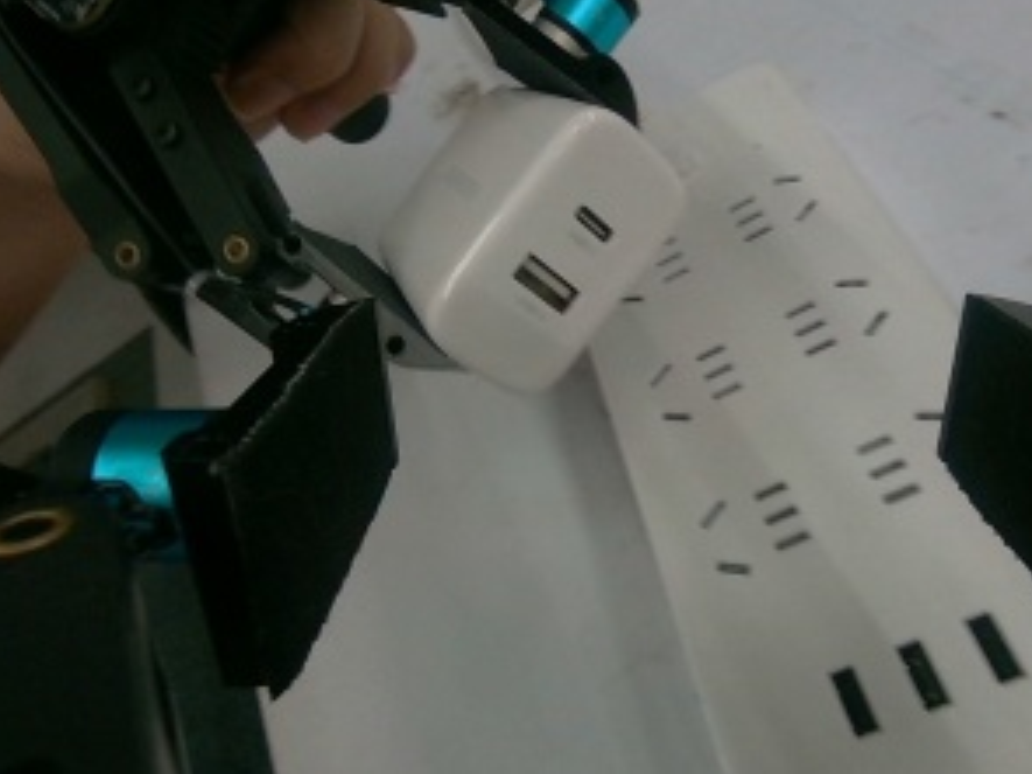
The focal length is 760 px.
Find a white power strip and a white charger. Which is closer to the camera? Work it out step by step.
White power strip: pixel (904, 684), depth ≈ 14.5 cm
White charger: pixel (533, 218), depth ≈ 12.5 cm
Depths: 12.5 < 14.5
Closer: white charger
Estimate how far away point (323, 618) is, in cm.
8.7
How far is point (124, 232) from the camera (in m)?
0.140
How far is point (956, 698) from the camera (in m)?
0.140
